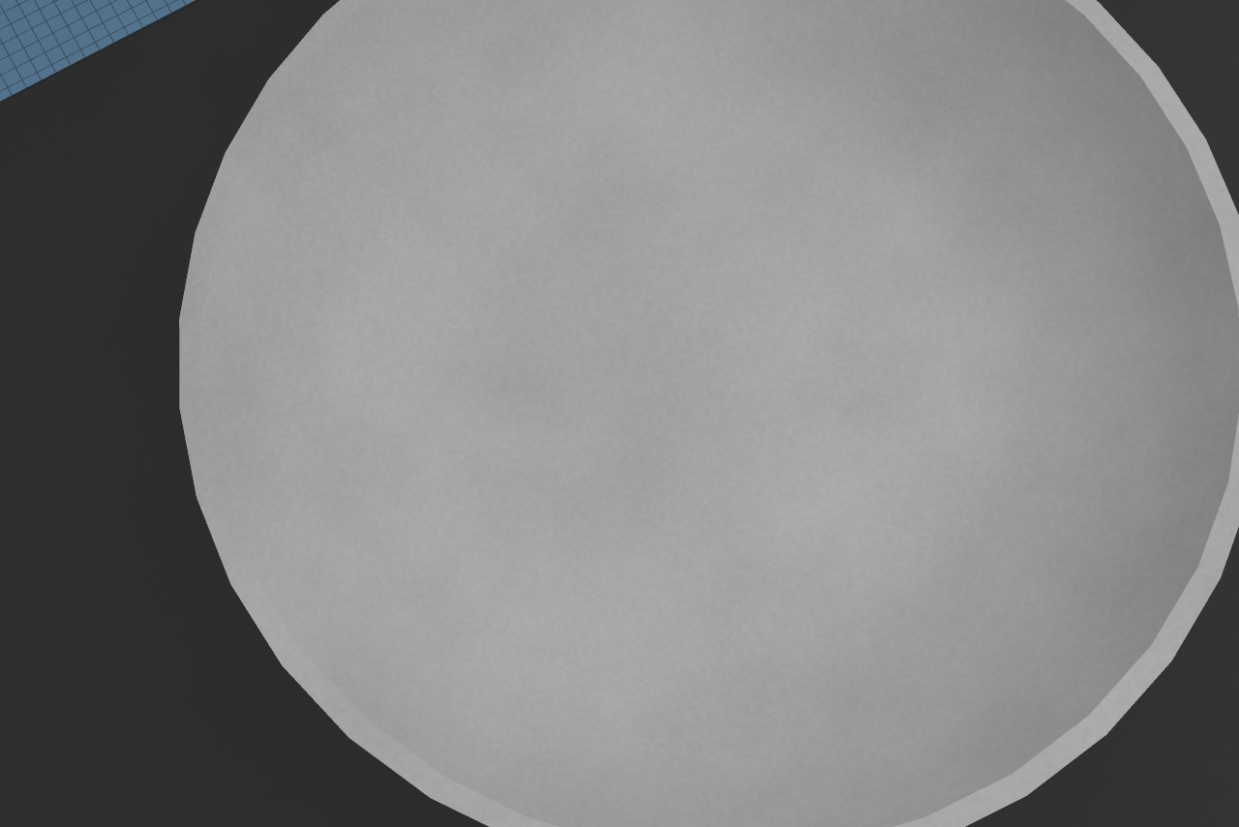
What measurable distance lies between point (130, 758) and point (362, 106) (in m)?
0.099

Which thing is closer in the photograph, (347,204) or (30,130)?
(347,204)

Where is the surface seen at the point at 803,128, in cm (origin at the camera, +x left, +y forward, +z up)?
(-2.9, 22.7, 4.4)

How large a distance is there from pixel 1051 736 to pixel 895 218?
83mm

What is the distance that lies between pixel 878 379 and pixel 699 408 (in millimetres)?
27

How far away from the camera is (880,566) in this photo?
0.208m

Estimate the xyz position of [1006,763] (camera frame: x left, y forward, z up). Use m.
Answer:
(-0.047, 0.179, -0.043)

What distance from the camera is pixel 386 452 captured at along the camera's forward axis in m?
0.211

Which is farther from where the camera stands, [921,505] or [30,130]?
[30,130]

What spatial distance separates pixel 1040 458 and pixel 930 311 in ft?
0.091

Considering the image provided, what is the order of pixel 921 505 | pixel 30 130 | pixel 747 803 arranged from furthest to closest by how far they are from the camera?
pixel 30 130
pixel 921 505
pixel 747 803

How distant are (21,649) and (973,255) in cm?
15.1

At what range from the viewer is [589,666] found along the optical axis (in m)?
0.202

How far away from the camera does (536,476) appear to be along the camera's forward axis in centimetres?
21.3

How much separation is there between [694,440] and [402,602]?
0.048 meters

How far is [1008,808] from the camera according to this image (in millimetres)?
202

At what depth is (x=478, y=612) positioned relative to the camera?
0.667ft

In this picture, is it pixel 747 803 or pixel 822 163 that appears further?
pixel 822 163

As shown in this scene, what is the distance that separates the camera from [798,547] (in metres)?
0.209

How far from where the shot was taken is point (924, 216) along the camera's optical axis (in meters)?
0.223

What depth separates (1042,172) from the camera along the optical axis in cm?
21.5

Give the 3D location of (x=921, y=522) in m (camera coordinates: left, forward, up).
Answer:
(-0.043, 0.210, -0.016)

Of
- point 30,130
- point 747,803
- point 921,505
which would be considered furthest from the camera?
point 30,130
